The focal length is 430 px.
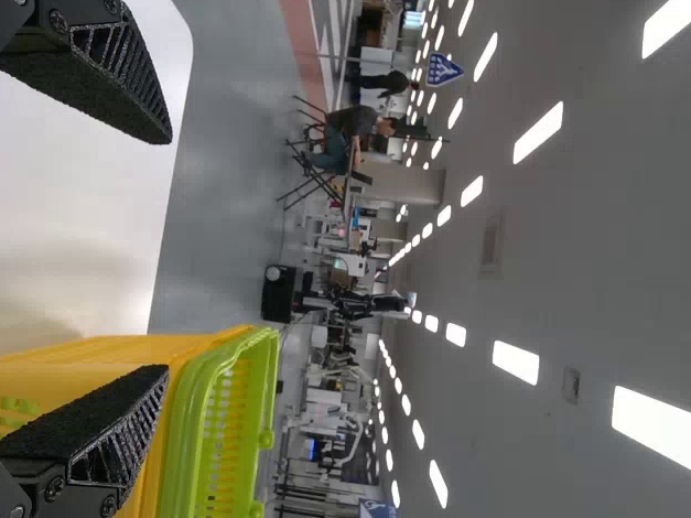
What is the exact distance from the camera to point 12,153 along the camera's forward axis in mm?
371

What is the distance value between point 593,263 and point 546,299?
79.3 cm

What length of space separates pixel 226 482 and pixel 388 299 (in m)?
4.14

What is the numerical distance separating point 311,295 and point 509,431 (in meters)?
2.50

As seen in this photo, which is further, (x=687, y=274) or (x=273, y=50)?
(x=273, y=50)

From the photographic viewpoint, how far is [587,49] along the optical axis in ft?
12.37

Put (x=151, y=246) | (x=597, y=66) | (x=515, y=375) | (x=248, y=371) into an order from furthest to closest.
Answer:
1. (x=515, y=375)
2. (x=597, y=66)
3. (x=151, y=246)
4. (x=248, y=371)

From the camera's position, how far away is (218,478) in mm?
499

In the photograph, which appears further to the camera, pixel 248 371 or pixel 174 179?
pixel 174 179

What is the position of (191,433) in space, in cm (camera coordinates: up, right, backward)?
(-10.4, -9.1, -25.6)

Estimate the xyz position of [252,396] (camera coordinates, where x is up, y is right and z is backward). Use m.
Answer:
(-0.160, -0.108, -0.506)

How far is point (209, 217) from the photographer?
280.3 centimetres

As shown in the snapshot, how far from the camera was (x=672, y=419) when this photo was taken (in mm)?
2255

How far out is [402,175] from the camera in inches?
334.18

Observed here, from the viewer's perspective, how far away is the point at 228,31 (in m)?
2.79

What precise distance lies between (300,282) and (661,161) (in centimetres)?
342.3

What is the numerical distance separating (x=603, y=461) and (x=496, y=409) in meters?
1.98

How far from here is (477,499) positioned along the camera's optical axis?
196.84 inches

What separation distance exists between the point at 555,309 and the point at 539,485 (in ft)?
4.92

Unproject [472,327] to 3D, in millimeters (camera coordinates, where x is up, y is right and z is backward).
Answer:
(-957, 1759, -6024)

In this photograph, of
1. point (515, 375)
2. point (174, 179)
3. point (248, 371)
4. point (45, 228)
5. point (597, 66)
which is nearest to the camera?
point (45, 228)

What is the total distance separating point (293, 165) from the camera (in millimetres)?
5336

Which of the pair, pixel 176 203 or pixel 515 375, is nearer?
pixel 176 203
